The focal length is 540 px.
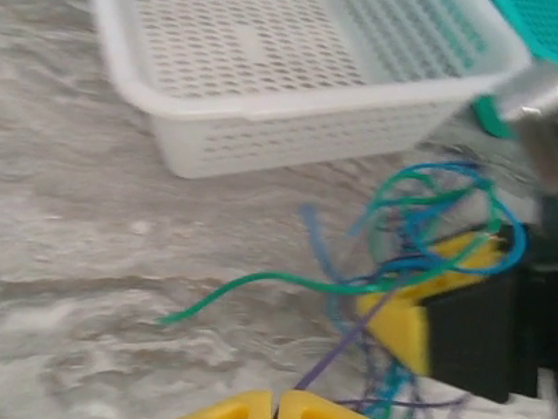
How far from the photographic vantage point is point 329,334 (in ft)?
1.061

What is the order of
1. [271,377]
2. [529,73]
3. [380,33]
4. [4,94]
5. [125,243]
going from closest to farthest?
[529,73]
[271,377]
[125,243]
[4,94]
[380,33]

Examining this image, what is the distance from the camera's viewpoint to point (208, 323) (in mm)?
312

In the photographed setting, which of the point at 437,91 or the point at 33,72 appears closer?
the point at 437,91

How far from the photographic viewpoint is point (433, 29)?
0.411 meters

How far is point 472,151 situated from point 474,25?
10.7cm

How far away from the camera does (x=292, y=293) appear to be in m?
0.335

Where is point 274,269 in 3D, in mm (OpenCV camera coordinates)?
(-3, 38, 342)

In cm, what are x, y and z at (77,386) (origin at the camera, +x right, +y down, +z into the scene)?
(-10.6, 9.3, 27.7)

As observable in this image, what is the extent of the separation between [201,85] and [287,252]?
155 millimetres

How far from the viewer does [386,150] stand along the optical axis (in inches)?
16.02

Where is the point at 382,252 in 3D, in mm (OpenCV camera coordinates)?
(69, 29, 363)

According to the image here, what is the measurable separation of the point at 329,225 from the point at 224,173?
0.261 ft

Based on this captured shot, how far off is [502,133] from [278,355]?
0.904 ft

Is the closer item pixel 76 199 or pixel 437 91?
pixel 437 91

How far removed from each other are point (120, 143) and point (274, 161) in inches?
4.33

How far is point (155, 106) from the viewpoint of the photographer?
0.261 m

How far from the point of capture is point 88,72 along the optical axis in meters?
0.414

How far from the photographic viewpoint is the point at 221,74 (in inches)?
16.98

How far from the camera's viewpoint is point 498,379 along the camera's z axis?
0.688 feet

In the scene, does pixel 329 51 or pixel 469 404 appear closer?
pixel 469 404

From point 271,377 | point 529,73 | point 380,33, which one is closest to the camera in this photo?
point 529,73

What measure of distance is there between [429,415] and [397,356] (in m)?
0.102
